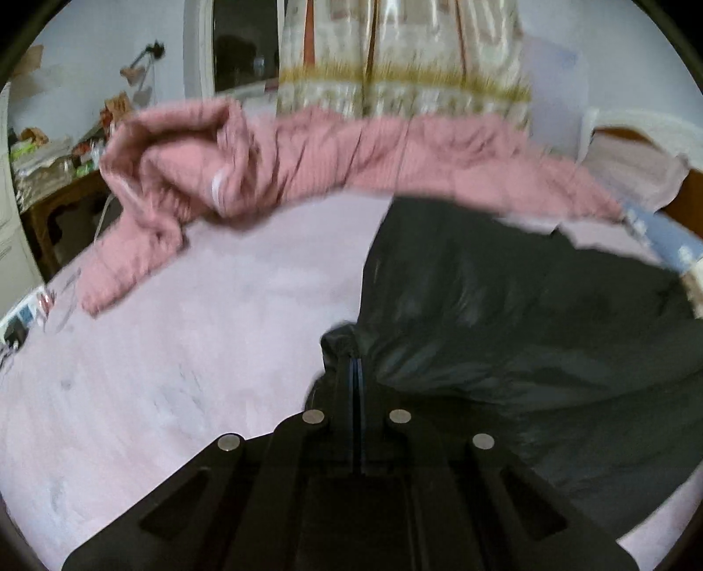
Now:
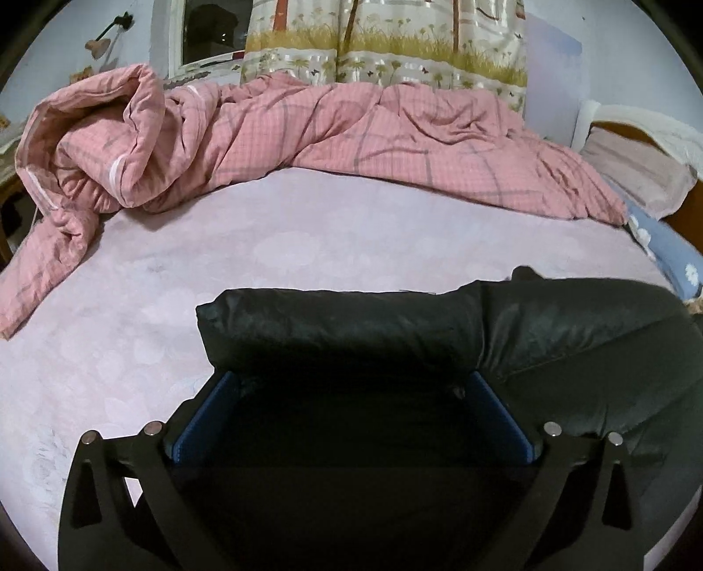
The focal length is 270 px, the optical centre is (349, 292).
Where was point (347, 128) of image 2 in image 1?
[386, 155]
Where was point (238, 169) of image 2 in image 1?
[305, 187]
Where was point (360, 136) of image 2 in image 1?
[397, 161]
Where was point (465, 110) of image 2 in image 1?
[477, 135]
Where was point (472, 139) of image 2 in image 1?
[485, 159]
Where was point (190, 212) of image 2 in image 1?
[271, 221]
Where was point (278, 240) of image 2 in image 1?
[355, 238]
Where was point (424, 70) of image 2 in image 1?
[440, 97]
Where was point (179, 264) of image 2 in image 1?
[282, 254]
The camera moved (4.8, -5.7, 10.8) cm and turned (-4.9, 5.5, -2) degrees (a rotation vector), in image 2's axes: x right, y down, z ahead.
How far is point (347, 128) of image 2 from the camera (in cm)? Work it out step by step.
In image 1: (386, 155)
Lens distortion: too large to triangulate
Estimated depth ≈ 43.8 cm
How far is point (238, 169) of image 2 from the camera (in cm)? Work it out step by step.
In image 1: (305, 187)
Lens distortion: too large to triangulate
Estimated depth ≈ 37.4 cm
